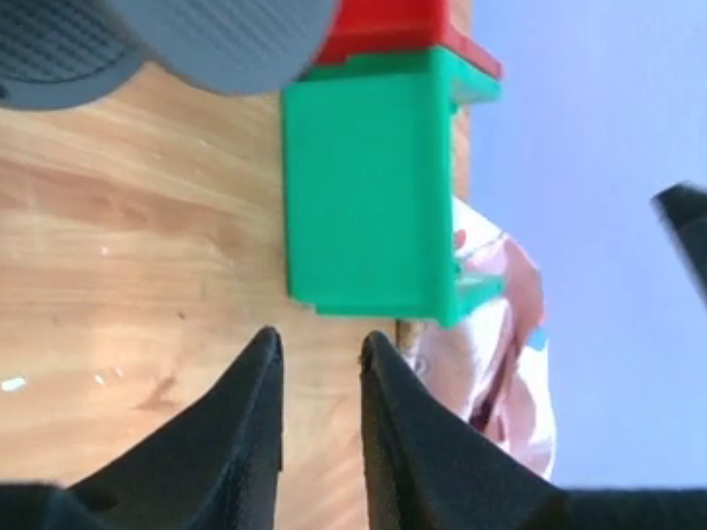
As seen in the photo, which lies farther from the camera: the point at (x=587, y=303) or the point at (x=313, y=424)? point at (x=587, y=303)
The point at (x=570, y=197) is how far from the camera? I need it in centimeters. 81.0
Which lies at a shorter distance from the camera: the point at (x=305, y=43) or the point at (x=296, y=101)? point at (x=305, y=43)
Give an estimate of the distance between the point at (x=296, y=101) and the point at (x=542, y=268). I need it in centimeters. 48.4
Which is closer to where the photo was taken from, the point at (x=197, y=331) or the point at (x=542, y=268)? point at (x=197, y=331)
